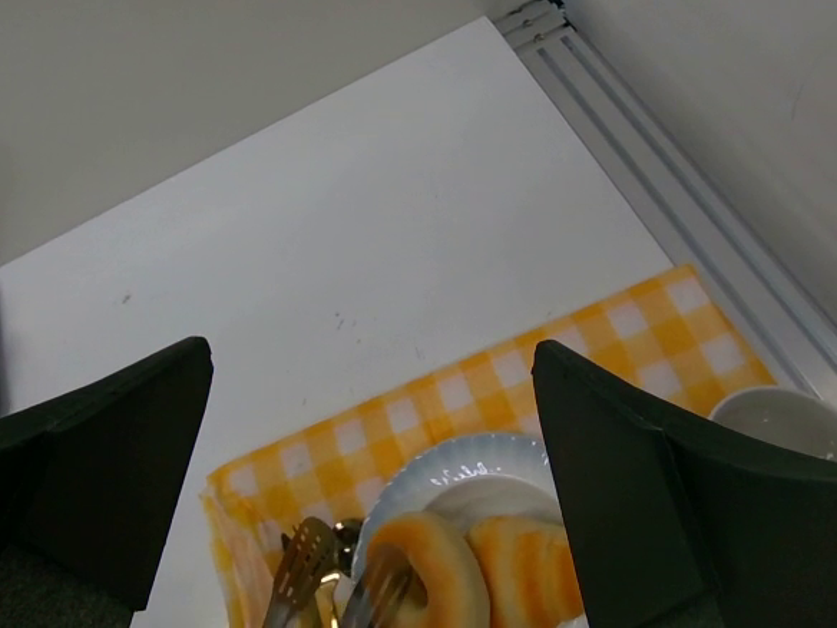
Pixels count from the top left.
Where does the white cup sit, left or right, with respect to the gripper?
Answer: right
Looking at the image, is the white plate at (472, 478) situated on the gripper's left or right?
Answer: right
